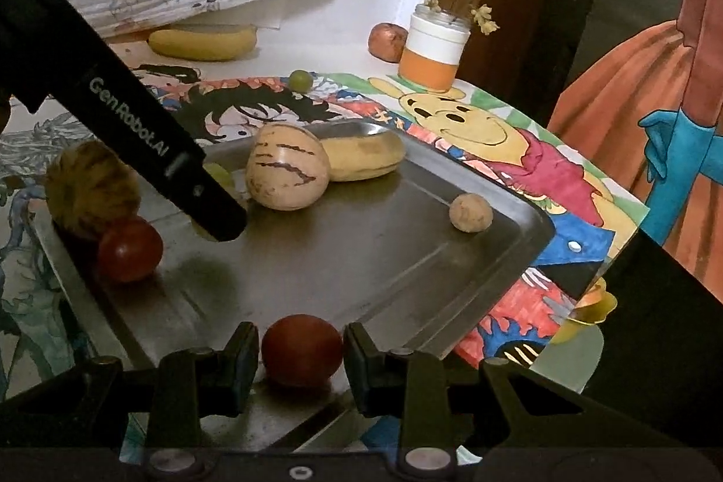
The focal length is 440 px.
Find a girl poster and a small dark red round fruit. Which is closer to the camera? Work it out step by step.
Girl poster: pixel (663, 112), depth ≈ 49.6 cm
Small dark red round fruit: pixel (300, 349), depth ≈ 13.9 cm
Comparison: 13.9 < 49.6
Closer: small dark red round fruit
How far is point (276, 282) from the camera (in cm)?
21.6
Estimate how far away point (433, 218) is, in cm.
28.6
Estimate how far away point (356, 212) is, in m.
0.277
